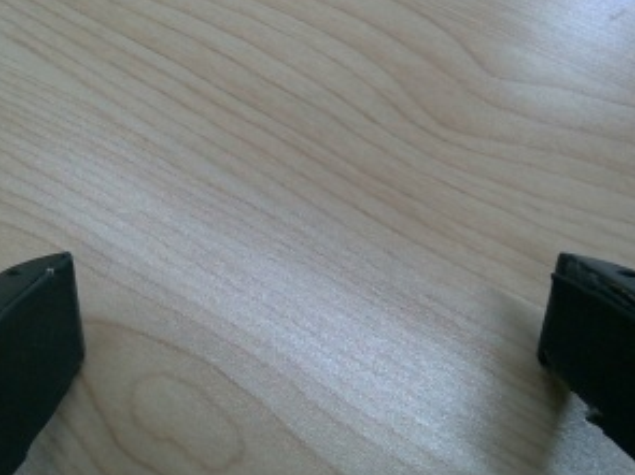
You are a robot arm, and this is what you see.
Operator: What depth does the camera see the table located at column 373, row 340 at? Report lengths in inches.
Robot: Approx. 3.9 inches.
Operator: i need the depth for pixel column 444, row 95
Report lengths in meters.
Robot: Approx. 0.133 meters.
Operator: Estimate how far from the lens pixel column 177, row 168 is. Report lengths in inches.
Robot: Approx. 4.5 inches.
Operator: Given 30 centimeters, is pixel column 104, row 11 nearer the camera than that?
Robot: Yep.
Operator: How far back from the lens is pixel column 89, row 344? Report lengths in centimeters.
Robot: Approx. 9.4 centimeters.
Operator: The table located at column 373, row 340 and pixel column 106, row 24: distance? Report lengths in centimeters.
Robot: Approx. 12.0 centimeters.
